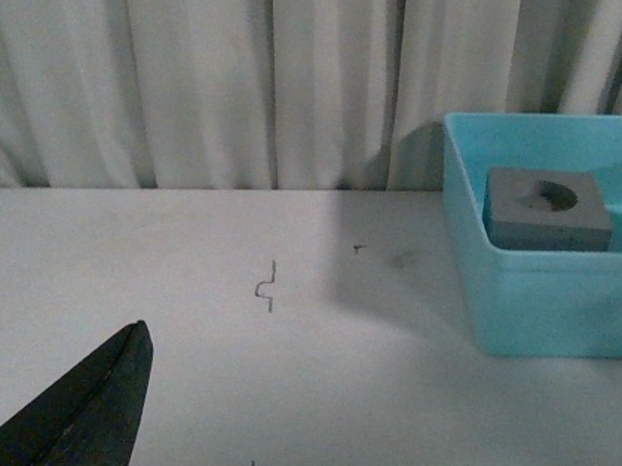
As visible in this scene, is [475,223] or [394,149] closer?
[475,223]

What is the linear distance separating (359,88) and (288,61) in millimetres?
76

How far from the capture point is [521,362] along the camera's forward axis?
1.468ft

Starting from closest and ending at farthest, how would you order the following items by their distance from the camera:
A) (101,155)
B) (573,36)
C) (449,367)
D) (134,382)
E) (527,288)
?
(134,382) < (527,288) < (449,367) < (573,36) < (101,155)

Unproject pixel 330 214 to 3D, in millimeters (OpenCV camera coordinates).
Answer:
(20, -20, 621)

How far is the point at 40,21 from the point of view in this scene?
0.544 metres

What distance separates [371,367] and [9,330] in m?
0.294

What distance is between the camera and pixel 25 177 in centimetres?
67.3

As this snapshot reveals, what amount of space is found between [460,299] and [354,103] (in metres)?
0.223

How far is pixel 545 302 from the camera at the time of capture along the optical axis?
0.408 m

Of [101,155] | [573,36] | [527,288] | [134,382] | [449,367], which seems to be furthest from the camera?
[101,155]

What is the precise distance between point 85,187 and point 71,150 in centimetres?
5.2

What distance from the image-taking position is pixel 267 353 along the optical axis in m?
0.460

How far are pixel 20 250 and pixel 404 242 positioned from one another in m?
0.370

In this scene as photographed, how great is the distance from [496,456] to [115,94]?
0.479 m

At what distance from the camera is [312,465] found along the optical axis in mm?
381

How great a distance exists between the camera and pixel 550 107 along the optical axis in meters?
0.603

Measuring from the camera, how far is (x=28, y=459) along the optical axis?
0.070 m

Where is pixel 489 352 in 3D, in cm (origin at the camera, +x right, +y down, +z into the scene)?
(13.5, 9.0, 44.9)

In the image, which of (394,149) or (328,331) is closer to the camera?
(328,331)

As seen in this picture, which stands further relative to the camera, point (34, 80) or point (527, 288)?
point (34, 80)

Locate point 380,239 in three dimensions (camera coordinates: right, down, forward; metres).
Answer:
(0.068, 0.006, 0.581)

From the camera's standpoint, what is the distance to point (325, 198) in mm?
647
